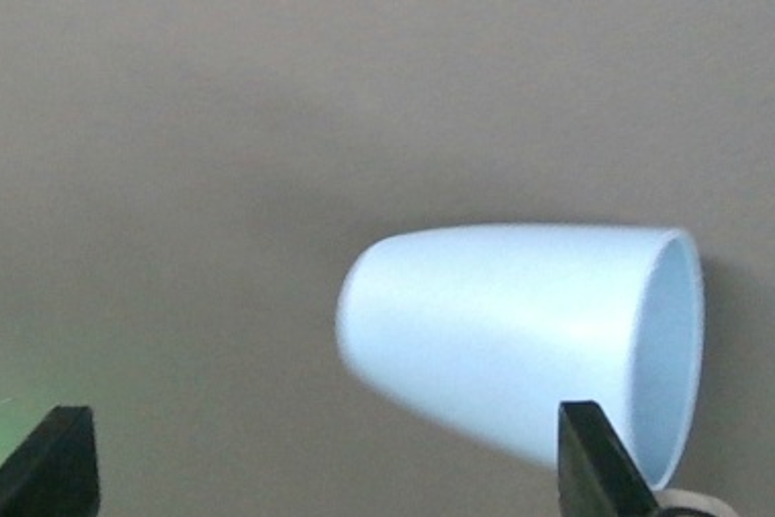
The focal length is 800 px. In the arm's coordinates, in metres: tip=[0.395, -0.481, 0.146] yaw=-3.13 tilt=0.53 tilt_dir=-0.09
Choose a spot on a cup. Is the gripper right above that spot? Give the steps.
Cup: at (481, 325)
Going straight down, the gripper lands at: (485, 354)
Gap right in the picture ≈ -0.002 m
Gap up in the picture ≈ 0.008 m
Picture right, in the arm's axes = (cos(yaw), sin(yaw)) = (cos(-3.13), sin(-3.13)) = (-1.000, -0.012)
Picture up, in the arm's axes = (-sin(yaw), cos(yaw)) = (0.012, -1.000)
Move = gap right × picture right + gap up × picture up = -0.002 × (-1.000, -0.012) + 0.008 × (0.012, -1.000) = (0.002, -0.008) m
Goal = tip + move = (0.395, -0.481) + (0.002, -0.008) = (0.397, -0.489) m
Distance to move = √(0.002² + (-0.008)²) = 0.008 m
Lined up (within 0.02 m)? 0.008 < 0.02, so yes
